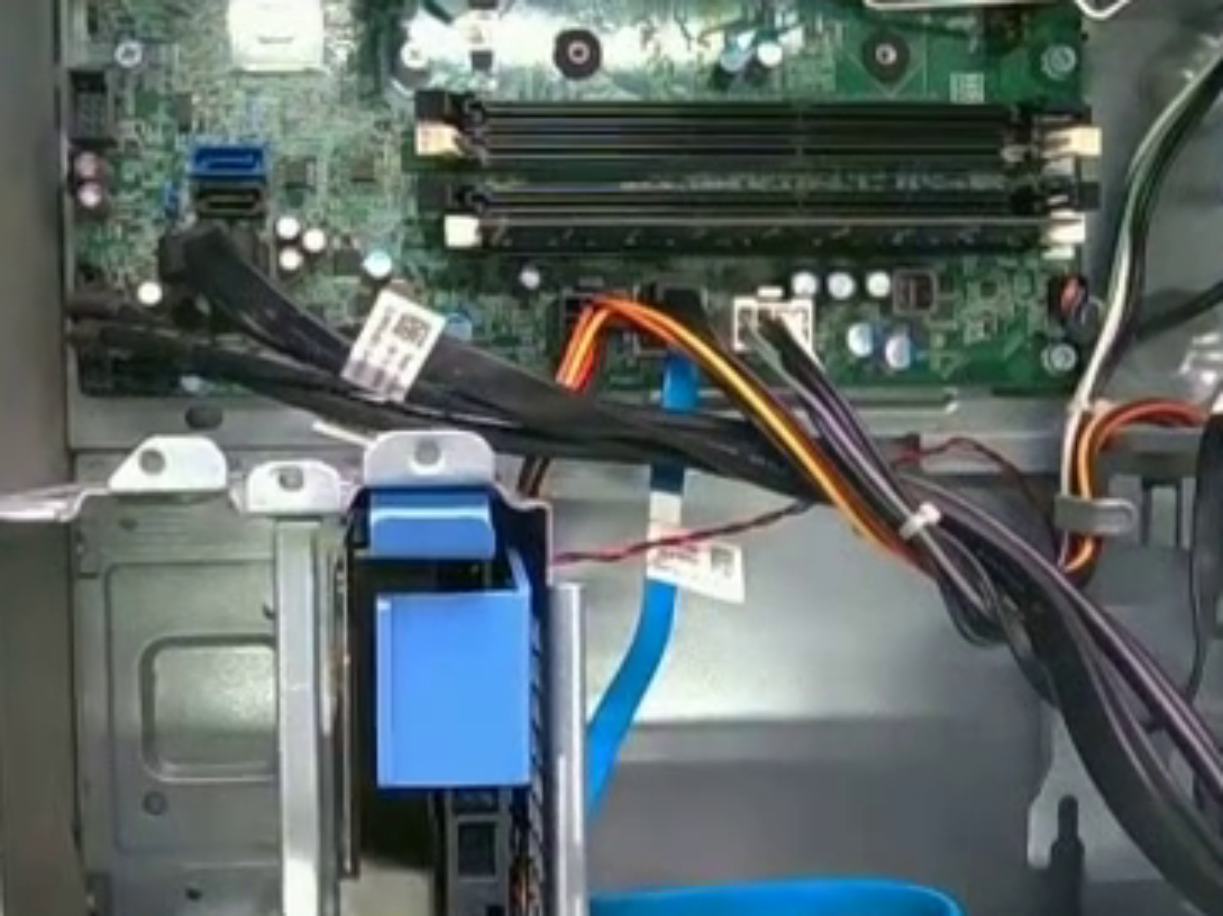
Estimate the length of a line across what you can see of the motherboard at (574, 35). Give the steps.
Physical span ~ 24.4 cm
Opposite edges: (65, 35), (1079, 35)
Apparent span = 1079 - 65 = 1014 px
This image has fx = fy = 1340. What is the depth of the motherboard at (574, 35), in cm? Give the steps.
Depth = focal length * physical span / apparent span = 1340 * 24.4 / 1014 = 32.2 cm
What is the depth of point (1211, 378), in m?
0.34
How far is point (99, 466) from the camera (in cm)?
32.4
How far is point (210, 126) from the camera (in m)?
0.31
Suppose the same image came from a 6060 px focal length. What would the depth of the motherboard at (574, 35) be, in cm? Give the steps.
Depth = focal length * physical span / apparent span = 6060 * 24.4 / 1014 = 145.8 cm
